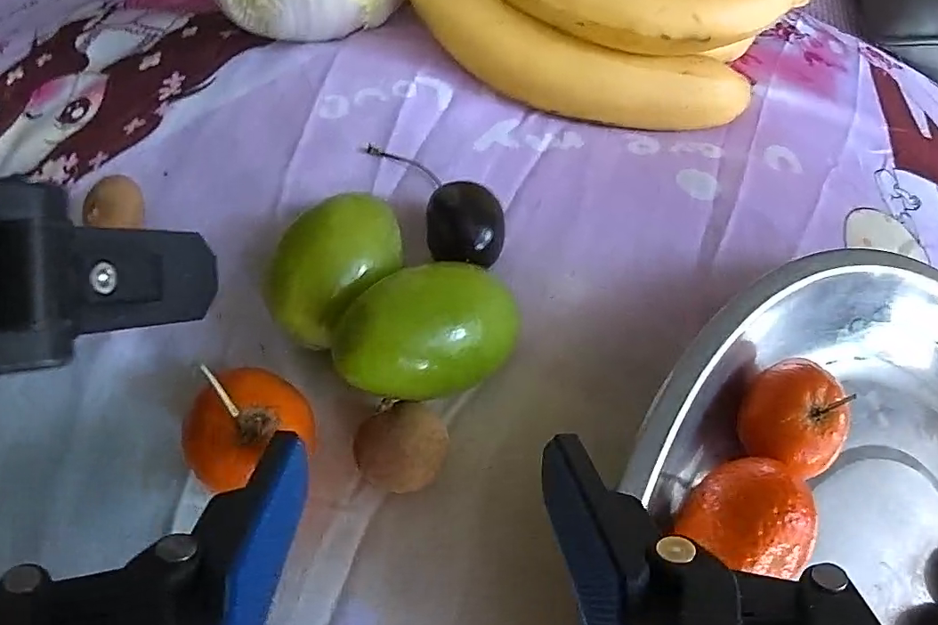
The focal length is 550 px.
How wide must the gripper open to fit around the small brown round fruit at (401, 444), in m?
0.025 meters

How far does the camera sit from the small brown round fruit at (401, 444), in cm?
13.7 centimeters

